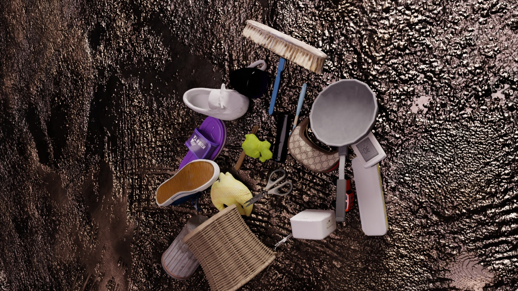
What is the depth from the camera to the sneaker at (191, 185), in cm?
123.5
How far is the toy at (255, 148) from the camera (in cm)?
112.1
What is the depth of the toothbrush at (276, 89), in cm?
107.9
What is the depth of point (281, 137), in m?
1.07
